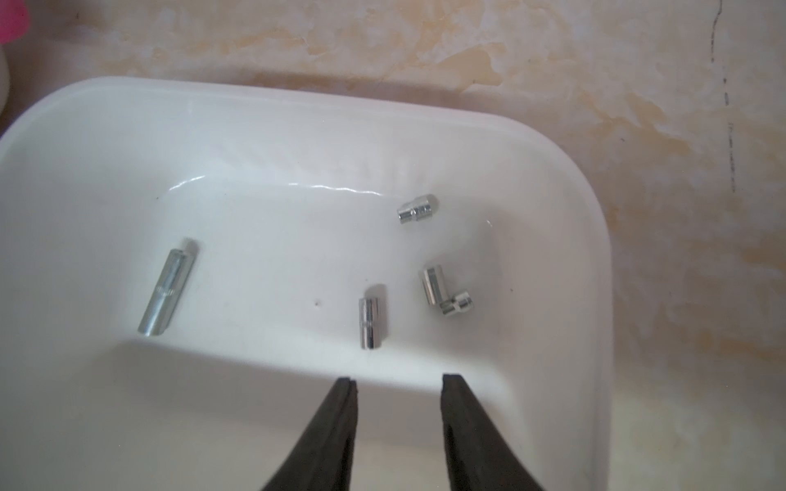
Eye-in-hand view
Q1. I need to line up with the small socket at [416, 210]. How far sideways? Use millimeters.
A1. 11 mm right

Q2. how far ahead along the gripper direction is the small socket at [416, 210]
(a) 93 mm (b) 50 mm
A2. (a) 93 mm

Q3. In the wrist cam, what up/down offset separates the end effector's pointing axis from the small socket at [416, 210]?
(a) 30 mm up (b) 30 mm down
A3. (a) 30 mm up

